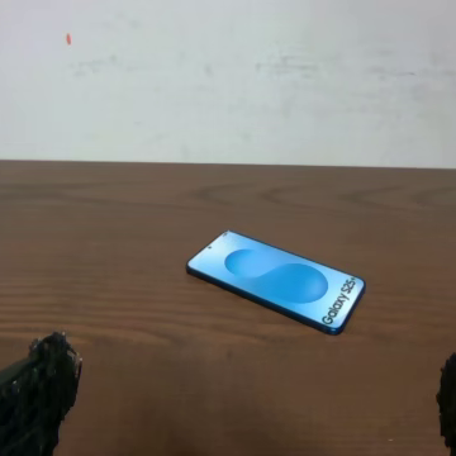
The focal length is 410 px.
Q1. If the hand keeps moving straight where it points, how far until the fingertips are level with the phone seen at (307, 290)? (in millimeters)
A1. 238 millimeters

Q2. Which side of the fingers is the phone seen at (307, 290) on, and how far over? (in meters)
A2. right: 0.044 meters

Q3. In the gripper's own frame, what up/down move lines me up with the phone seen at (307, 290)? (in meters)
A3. down: 0.142 meters

